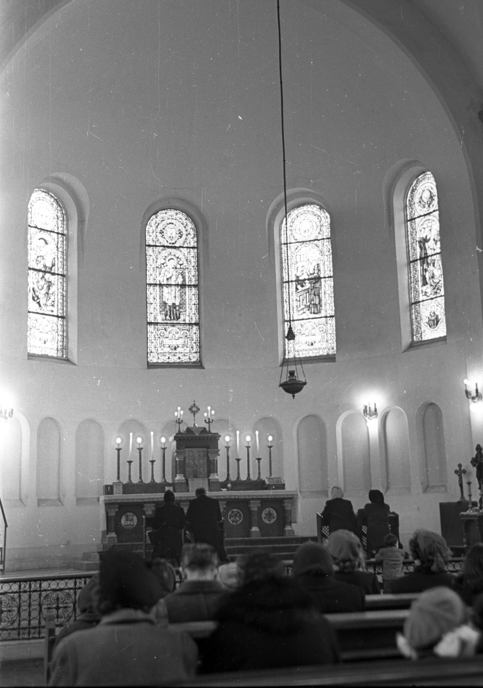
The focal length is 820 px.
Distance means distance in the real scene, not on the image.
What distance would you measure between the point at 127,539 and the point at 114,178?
753 cm

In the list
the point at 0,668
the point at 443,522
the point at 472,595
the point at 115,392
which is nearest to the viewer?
the point at 472,595

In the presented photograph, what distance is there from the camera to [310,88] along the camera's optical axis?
1659 centimetres

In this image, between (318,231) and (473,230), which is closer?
(473,230)

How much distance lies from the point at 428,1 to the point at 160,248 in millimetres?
7409

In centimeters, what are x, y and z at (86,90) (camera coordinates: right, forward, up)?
(-307, 1611, 500)

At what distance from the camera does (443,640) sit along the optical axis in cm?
220

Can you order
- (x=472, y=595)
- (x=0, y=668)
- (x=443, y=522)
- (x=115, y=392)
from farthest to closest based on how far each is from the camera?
(x=115, y=392)
(x=443, y=522)
(x=0, y=668)
(x=472, y=595)

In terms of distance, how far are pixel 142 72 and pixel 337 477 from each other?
29.6ft

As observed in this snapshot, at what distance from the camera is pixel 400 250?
16.9 meters

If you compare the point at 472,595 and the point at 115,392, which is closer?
the point at 472,595

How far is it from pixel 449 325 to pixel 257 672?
46.0 ft

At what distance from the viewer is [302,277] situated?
59.3ft

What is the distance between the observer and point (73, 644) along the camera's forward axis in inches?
101

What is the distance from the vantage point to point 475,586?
355 cm

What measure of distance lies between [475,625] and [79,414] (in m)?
14.5

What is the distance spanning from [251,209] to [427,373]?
526 centimetres

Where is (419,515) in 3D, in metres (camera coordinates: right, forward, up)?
(3.37, 15.41, -3.24)

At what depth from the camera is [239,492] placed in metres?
14.2

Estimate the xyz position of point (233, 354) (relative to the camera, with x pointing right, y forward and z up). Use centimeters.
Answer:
(-18, 1750, -24)

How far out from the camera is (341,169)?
1725cm

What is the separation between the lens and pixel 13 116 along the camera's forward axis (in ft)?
50.0

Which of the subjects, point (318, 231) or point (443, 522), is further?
point (318, 231)
